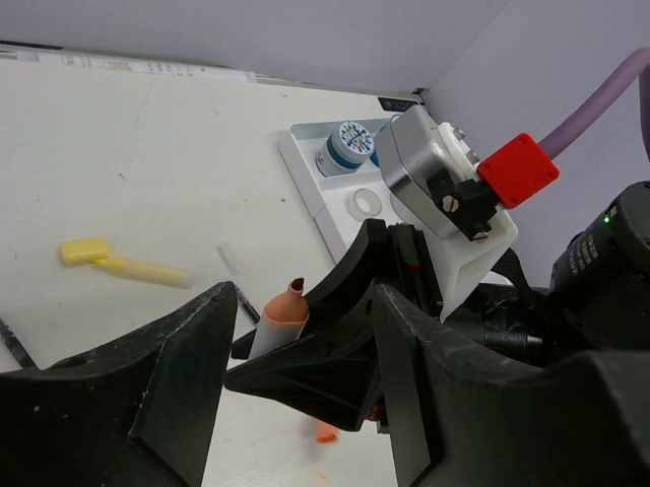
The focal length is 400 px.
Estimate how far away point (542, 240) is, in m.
0.710
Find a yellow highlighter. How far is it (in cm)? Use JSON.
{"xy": [129, 268], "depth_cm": 42.2}
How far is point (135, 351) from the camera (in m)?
0.083
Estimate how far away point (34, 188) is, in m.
0.422
